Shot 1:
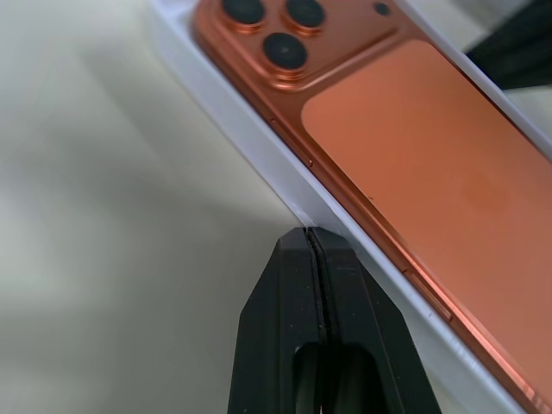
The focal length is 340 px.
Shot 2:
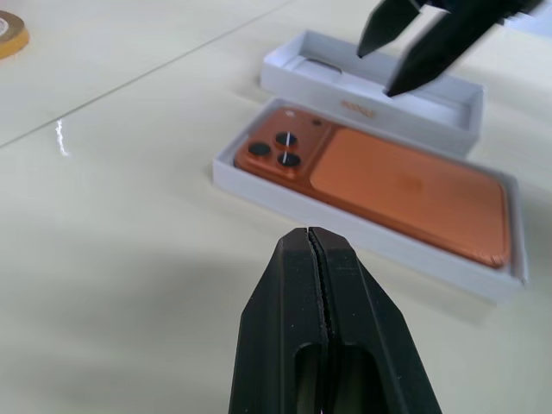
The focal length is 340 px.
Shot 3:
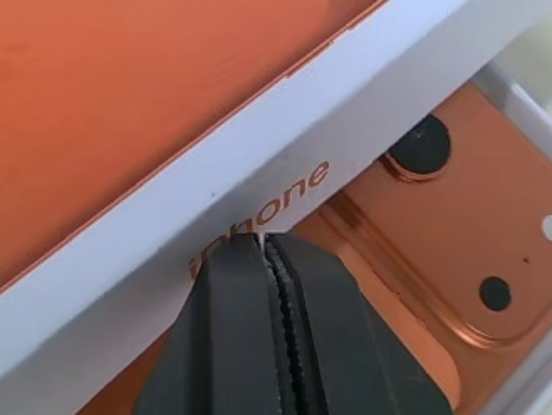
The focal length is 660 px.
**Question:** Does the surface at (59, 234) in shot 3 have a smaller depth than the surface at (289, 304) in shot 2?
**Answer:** No.

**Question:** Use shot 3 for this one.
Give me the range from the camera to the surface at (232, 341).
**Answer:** About 0.067 metres.

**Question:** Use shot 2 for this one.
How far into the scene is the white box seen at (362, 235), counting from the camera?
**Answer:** About 0.190 metres.

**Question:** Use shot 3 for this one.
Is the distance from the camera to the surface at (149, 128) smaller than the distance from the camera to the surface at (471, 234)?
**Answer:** Yes.

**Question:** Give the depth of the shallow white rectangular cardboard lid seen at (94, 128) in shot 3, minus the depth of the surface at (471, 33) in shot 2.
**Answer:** -0.061 metres.

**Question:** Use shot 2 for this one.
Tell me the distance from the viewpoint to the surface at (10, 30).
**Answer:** About 0.302 metres.

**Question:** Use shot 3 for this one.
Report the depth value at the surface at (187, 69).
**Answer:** About 0.099 metres.

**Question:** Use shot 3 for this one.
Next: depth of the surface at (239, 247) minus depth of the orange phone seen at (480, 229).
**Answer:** About -0.048 metres.

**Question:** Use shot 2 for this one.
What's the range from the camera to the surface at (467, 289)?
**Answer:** About 0.178 metres.

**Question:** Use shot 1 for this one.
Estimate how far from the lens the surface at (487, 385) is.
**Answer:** About 0.078 metres.

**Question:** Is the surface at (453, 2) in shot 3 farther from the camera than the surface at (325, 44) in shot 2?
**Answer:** No.

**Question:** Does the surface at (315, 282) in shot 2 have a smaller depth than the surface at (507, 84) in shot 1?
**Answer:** Yes.

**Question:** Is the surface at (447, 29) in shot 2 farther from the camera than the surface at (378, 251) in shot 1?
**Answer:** Yes.

